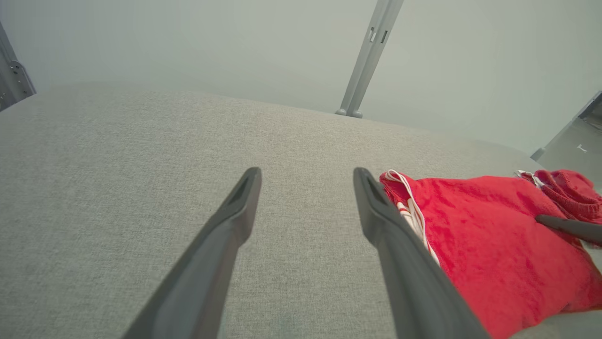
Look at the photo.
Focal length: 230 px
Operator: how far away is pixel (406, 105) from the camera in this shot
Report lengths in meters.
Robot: Around 0.825 meters
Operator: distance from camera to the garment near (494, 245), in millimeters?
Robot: Around 246 millimeters
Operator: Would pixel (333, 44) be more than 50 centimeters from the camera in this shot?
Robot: Yes
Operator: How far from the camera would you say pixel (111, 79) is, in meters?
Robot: Around 0.663 meters
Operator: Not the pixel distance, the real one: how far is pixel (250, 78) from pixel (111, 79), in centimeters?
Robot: Around 41.4 centimeters
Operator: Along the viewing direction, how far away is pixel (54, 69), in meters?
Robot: Around 0.626 meters
